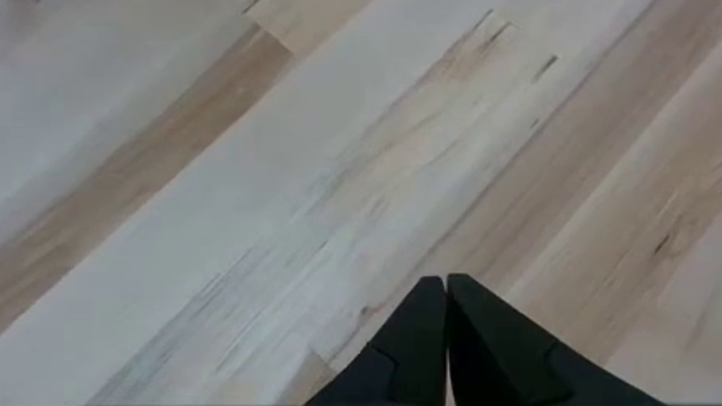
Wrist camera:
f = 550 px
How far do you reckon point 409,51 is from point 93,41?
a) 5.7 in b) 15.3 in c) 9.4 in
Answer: a) 5.7 in
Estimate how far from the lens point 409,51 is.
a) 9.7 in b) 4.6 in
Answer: a) 9.7 in
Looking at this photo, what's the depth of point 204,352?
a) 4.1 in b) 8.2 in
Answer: b) 8.2 in
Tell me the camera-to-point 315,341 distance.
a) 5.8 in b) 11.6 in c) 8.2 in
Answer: c) 8.2 in
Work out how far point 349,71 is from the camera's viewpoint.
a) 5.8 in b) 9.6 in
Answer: b) 9.6 in
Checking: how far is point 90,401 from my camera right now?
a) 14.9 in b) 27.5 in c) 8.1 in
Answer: c) 8.1 in
